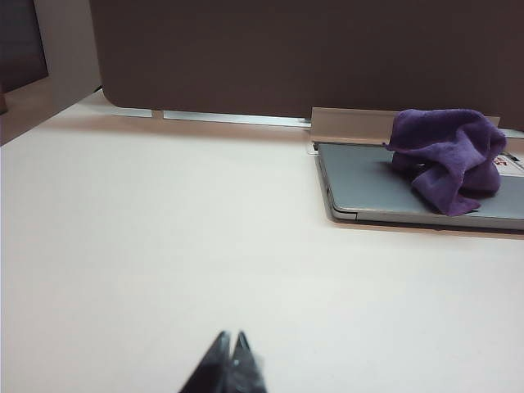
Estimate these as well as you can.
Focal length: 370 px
Question: For a two-finger grasp, how wide is the purple rag?
Answer: The purple rag is roughly 15.6 centimetres across.

Question: I'm wondering how far the silver-grey laptop at <366, 191> is from the purple rag at <450, 145>.
Answer: distance from the purple rag at <450, 145> to the silver-grey laptop at <366, 191> is roughly 11.3 centimetres

Question: How far is the silver-grey laptop from me, looking through this camera?
Answer: The distance from the camera to the silver-grey laptop comes out to 48.5 centimetres.

